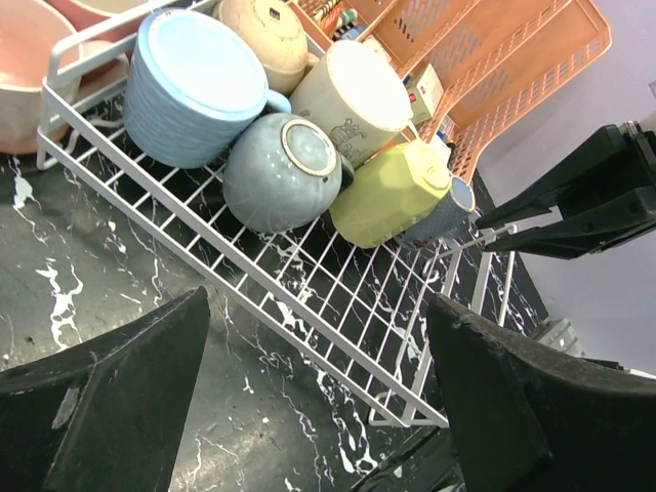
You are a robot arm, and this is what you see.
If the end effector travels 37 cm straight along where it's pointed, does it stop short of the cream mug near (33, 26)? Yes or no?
No
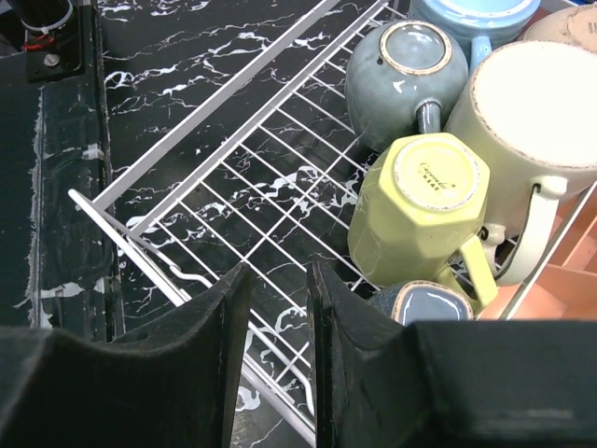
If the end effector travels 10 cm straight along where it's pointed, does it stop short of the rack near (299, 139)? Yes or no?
Yes
